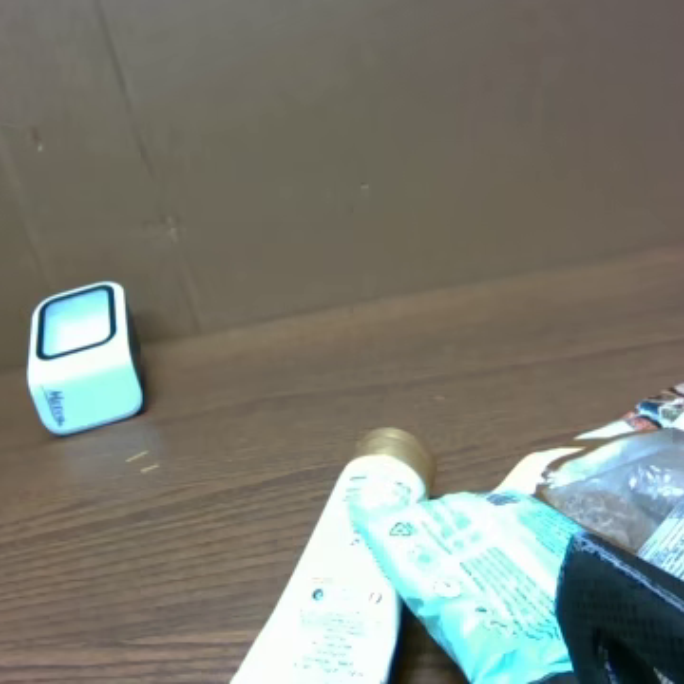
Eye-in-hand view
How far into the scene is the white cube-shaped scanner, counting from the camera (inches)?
20.3
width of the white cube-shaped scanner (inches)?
3.8
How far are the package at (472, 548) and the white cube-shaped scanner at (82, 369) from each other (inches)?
14.1
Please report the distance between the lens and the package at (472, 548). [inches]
9.9
